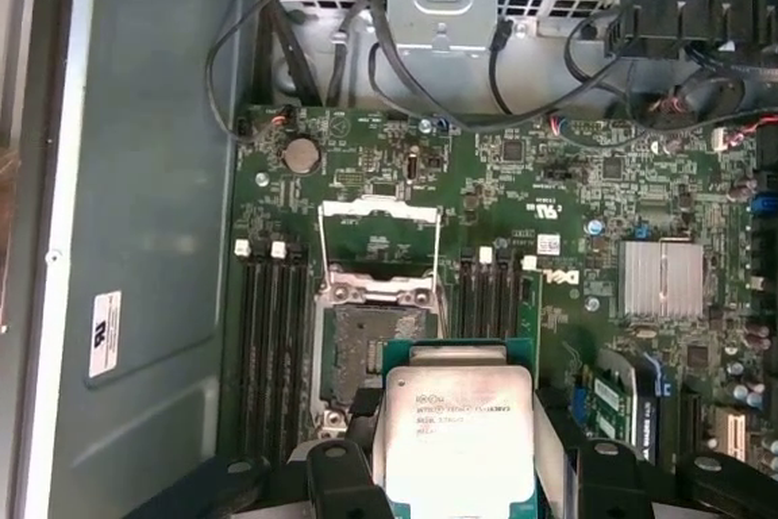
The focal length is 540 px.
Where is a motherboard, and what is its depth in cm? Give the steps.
Location: (382, 227)
Opposite edges: (228, 281), (752, 301)
Span in the image = √((752 − 228)² + (301 − 281)²) = 524 px
Physical span ≈ 30.3 cm
Distance from the camera = focal length × physical span ÷ span in the image = 540 × 30.3 ÷ 524 = 31.2 cm
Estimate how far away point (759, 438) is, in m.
0.301
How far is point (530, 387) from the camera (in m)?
0.157
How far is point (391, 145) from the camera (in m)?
0.316
